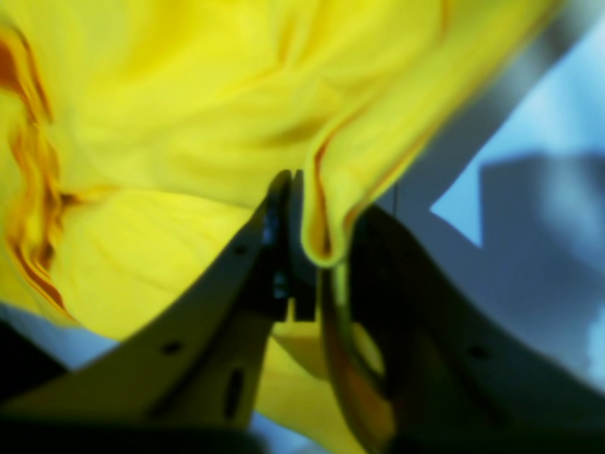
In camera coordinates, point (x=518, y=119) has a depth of 9 cm.
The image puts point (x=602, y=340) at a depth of 9 cm.
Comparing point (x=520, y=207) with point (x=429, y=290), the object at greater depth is point (x=520, y=207).
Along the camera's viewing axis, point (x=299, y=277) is 9 cm out.
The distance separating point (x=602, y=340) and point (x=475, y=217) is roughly 5 cm.
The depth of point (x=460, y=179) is 10 cm.
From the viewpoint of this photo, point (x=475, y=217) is 10 cm away.
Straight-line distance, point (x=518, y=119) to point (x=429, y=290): 6 cm.
